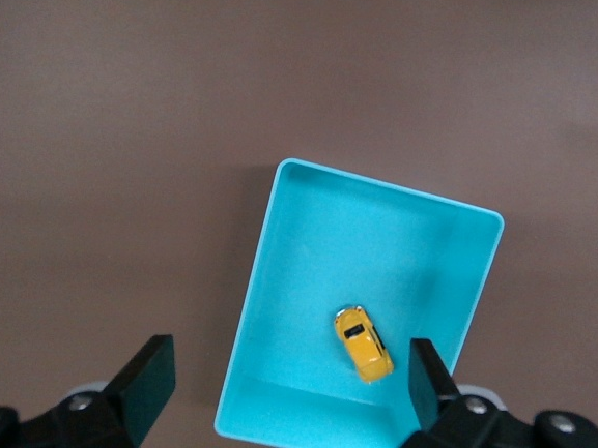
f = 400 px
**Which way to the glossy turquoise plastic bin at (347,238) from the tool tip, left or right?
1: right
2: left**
1: right

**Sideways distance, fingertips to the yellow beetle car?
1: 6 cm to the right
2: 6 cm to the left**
1: 6 cm to the right

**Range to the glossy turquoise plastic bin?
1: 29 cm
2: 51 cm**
2: 51 cm

